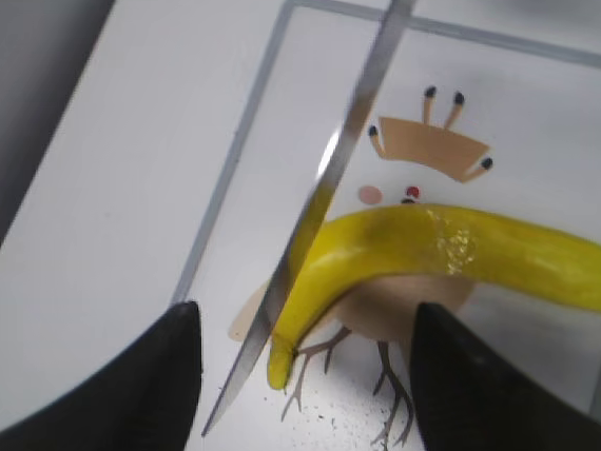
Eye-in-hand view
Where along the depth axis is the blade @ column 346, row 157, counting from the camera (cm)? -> 29.0 centimetres
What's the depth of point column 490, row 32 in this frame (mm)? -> 285 millimetres
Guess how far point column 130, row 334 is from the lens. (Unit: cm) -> 30.3 centimetres
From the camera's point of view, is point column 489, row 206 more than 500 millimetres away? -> No
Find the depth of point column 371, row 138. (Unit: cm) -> 28.9 centimetres
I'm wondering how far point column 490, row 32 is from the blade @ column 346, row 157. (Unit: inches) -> 4.1 inches
